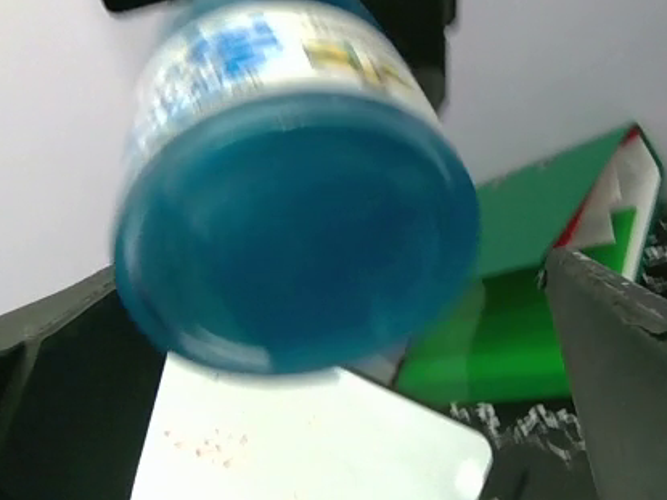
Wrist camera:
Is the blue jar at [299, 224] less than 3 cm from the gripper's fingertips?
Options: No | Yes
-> No
